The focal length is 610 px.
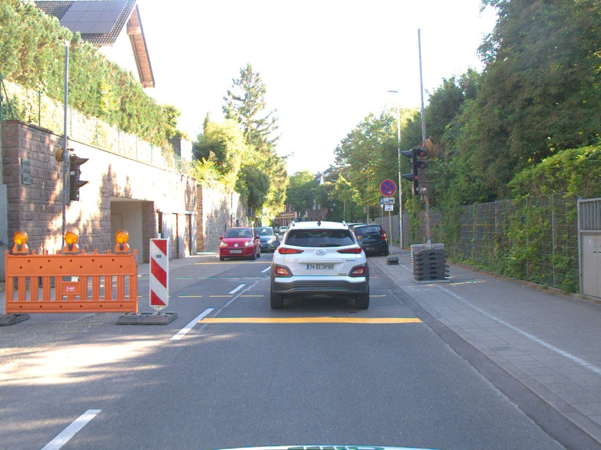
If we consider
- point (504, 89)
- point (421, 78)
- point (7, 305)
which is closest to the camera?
point (7, 305)

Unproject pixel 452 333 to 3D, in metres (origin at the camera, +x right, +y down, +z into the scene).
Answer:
(2.11, 1.43, 8.40)

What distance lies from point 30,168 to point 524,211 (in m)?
12.0

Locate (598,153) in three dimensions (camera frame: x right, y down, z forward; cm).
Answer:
(557, -128, 1131)

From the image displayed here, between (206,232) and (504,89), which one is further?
(206,232)

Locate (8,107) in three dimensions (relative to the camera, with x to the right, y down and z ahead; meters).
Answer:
(-7.71, -2.95, 16.02)

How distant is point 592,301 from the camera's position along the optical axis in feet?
34.3

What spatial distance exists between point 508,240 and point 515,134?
9.91ft

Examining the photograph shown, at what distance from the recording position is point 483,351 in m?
7.10

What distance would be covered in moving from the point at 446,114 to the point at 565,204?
13268mm

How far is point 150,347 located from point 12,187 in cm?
877

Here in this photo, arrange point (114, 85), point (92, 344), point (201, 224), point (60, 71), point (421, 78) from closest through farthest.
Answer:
point (92, 344) < point (421, 78) < point (60, 71) < point (114, 85) < point (201, 224)

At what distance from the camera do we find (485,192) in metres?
19.3

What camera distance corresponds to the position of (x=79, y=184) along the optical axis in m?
15.7

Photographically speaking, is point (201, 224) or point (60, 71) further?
point (201, 224)

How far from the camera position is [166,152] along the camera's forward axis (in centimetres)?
3272

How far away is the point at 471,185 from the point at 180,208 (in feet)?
49.9

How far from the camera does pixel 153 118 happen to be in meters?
28.4

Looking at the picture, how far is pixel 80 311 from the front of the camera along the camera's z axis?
9797 mm

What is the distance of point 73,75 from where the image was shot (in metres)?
20.1

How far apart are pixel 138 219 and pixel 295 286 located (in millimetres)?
16612

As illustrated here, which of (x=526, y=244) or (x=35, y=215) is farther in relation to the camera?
(x=35, y=215)

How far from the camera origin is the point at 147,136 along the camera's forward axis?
91.7 ft
